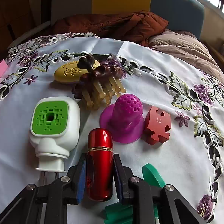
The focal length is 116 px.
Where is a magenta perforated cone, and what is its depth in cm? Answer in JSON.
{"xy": [124, 119], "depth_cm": 11.4}
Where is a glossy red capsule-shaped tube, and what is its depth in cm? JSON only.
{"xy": [100, 161], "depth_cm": 10.3}
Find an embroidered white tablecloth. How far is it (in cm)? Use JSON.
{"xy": [184, 149], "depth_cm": 12.6}
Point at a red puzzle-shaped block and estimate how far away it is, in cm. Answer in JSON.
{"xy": [157, 125], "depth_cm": 12.8}
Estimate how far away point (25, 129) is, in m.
0.137
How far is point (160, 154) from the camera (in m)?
0.126
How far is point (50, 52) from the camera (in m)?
0.224
